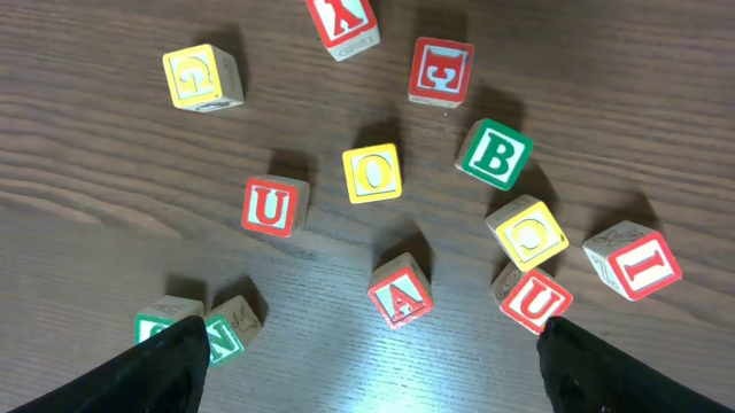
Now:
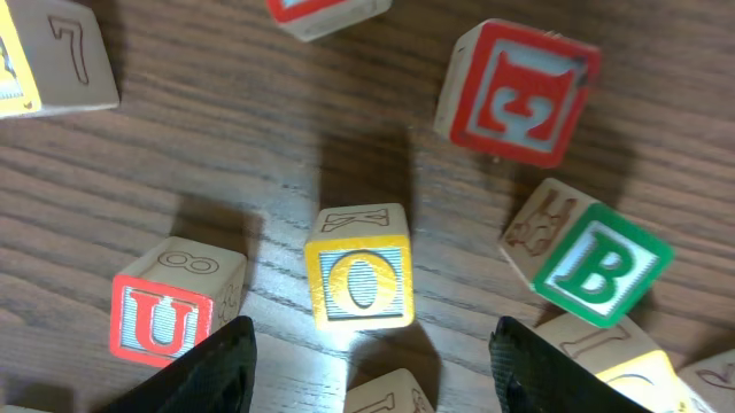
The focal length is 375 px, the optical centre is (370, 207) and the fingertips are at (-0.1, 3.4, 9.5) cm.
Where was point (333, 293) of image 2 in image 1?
[358, 180]
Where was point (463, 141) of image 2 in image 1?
[416, 93]
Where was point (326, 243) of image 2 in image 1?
[354, 152]
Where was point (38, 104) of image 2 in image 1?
[220, 95]
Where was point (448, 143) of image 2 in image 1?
[417, 106]
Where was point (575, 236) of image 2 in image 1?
[480, 137]
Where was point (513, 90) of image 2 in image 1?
[436, 66]
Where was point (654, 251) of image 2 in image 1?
[522, 142]
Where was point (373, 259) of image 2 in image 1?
[378, 159]
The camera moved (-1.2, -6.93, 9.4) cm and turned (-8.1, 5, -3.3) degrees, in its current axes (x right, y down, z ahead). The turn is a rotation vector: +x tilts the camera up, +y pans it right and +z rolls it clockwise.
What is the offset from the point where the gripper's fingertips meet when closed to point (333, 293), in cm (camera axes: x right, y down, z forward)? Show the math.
In image 1: (358, 180)
Lens distortion: small
Corrected for the turn = (358, 180) rotated by (8.1, -5, 3.3) degrees = (328, 124)
Shift in y = 124 - 293 = -169 px
Pixels from centre = 124 - 207 = -83 px
Depth = (focal length · move down - pixels from centre · move ahead) / shift = (375 · (-6.93) - (-83) · 9.4) / (-169) = (-2598.75 - (-780.2)) / (-169) = -1818.55 / (-169) = 10.8 cm
Right of the camera = (x - centre x) · depth / focal length = (333 - 370) · 10.8 / 375 = -1.1 cm
Down from the camera = (y - centre y) · depth / focal length = (293 - 207) · 10.8 / 375 = 2.5 cm
From the fingertips = (right, down, depth) - fingertips = (-1.1, 2.5, 10.8) - (-0.1, 3.4, 9.5) = (-1.0, -0.9, 1.3) cm
Between the fingers? no
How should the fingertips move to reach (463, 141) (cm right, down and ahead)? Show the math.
In image 1: (416, 93)
Lens distortion: small
Corrected for the turn = (416, 93) rotated by (8.1, -5, 3.3) degrees = (393, 35)
Shift in y = 35 - 141 = -106 px
Pixels from centre = 35 - 207 = -172 px
Depth = (focal length · move down - pixels from centre · move ahead) / shift = (375 · (-6.93) - (-172) · 9.4) / (-106) = (-2598.75 - (-1616.8)) / (-106) = -981.95 / (-106) = 9.3 cm
Right of the camera = (x - centre x) · depth / focal length = (463 - 370) · 9.3 / 375 = 2.3 cm
Down from the camera = (y - centre y) · depth / focal length = (141 - 207) · 9.3 / 375 = -1.6 cm
From the fingertips = (right, down, depth) - fingertips = (2.3, -1.6, 9.3) - (-0.1, 3.4, 9.5) = (2.4, -5.0, -0.2) cm
Between the fingers? no
